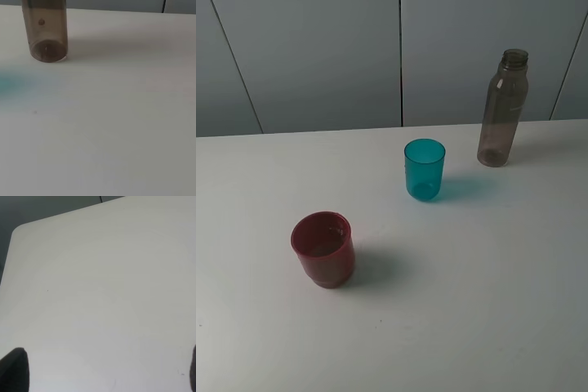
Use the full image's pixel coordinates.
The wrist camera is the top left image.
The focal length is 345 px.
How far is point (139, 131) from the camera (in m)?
0.426
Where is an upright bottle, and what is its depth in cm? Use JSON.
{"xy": [42, 18], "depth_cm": 43.8}
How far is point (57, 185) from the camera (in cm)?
36.5
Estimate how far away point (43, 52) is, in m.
0.484
